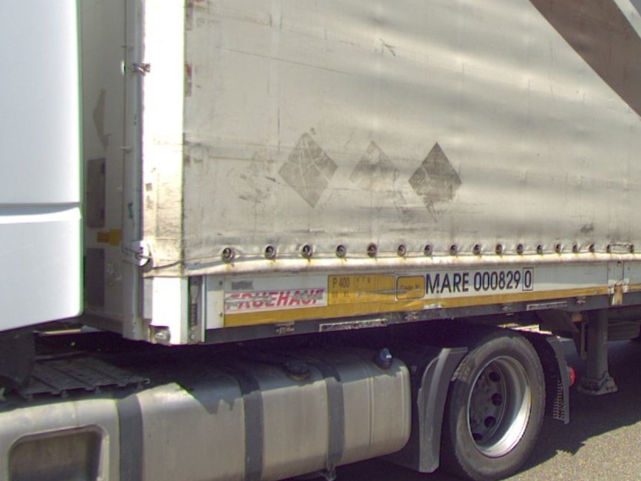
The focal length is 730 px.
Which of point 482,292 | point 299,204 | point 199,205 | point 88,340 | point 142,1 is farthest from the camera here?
point 88,340

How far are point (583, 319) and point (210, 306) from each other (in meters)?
3.78

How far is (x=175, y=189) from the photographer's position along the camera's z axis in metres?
3.23

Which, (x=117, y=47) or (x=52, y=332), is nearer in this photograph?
(x=117, y=47)

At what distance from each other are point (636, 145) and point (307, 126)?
2958 mm

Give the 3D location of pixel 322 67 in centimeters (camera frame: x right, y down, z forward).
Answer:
(1, -79, 349)

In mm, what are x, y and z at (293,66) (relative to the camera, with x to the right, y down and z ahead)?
(-120, -773, 3399)

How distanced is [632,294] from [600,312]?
0.71 meters

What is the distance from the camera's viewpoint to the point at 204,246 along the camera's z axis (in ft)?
10.4

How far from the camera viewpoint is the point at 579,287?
188 inches

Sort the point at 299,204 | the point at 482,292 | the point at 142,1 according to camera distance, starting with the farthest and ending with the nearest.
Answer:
the point at 482,292, the point at 299,204, the point at 142,1

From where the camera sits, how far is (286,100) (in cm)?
337

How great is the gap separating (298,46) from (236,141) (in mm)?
540

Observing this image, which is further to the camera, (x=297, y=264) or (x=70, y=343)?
(x=70, y=343)

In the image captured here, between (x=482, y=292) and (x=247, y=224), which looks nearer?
(x=247, y=224)

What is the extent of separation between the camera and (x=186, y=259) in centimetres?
321

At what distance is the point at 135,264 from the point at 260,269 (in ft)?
2.29

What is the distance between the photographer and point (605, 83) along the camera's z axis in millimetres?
4926

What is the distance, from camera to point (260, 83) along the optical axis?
3.29 metres

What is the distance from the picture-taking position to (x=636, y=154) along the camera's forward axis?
5182mm

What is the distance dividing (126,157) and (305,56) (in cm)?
92

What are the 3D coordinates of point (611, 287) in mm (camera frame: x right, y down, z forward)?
(2057, 321, 4997)

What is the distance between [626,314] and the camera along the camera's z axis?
20.8ft
